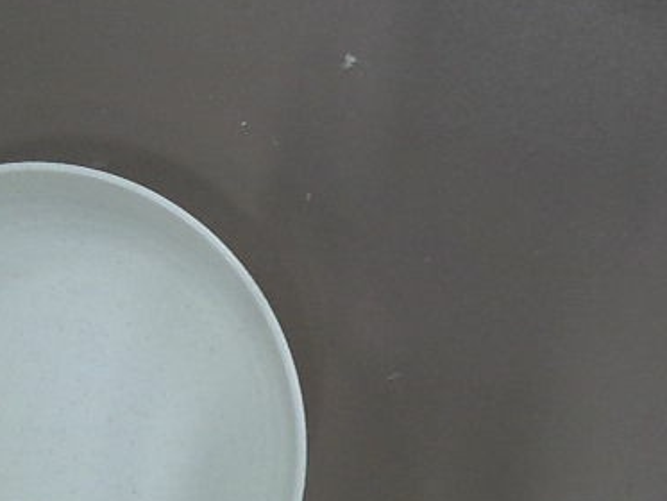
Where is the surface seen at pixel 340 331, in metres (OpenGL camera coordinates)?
(0.003, -0.030, -0.306)

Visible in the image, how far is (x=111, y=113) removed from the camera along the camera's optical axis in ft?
1.070

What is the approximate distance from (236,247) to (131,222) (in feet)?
0.128

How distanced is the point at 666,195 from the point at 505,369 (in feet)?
0.278

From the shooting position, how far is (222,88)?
1.046 feet

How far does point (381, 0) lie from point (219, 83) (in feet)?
0.224

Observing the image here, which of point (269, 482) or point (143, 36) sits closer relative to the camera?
point (269, 482)

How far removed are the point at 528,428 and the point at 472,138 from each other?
108mm

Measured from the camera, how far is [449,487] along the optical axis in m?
0.296

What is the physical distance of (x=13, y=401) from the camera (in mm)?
319

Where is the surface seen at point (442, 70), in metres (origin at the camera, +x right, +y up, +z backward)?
(0.040, 0.066, -0.305)

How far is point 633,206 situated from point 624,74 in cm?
4.8

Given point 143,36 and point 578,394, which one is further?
point 143,36

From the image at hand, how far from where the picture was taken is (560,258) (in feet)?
0.964

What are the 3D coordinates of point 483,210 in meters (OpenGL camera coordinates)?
(0.055, 0.015, -0.299)

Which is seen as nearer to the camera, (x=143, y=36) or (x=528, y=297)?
(x=528, y=297)

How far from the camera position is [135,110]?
0.325 m

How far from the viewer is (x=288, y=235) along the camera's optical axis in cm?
31.2

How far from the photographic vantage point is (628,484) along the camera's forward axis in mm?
285

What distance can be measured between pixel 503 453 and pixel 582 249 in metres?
0.079

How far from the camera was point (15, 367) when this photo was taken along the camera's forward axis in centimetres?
31.9
